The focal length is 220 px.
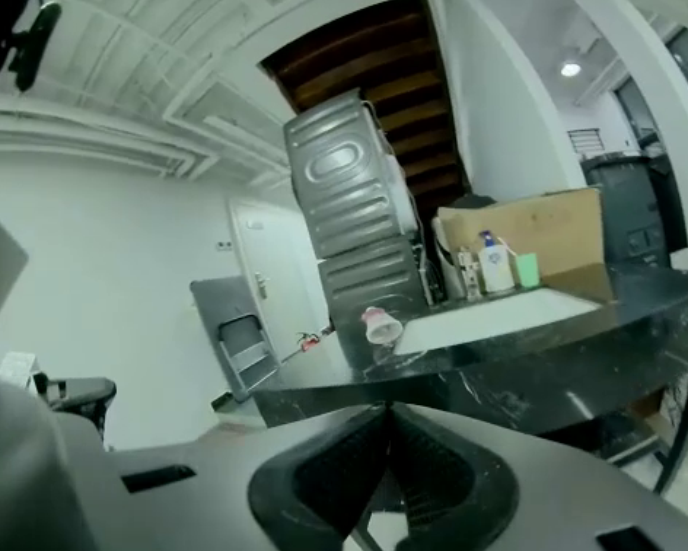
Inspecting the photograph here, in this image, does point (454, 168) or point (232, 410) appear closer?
point (232, 410)

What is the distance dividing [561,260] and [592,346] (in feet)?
1.82

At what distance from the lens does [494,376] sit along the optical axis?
0.23m

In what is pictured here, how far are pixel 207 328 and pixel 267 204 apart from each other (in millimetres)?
2148

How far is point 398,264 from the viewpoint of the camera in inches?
39.62

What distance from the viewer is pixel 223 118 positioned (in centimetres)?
166.7

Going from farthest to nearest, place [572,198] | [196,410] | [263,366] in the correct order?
[263,366] > [196,410] > [572,198]

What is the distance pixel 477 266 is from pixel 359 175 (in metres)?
0.71

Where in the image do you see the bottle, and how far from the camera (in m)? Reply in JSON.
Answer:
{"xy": [381, 325], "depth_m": 0.459}

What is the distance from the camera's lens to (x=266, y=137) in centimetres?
226.6

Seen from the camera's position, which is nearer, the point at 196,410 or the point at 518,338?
the point at 518,338

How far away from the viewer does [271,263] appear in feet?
10.04

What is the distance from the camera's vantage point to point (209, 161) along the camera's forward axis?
6.567 ft

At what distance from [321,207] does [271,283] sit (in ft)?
6.73

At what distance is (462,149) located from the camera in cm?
197.0

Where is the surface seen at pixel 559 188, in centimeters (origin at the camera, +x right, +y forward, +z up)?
(97.5, 70.7, 44.6)

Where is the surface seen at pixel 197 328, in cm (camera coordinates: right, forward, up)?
(-135.3, 186.9, -45.1)

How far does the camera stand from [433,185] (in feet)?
7.70
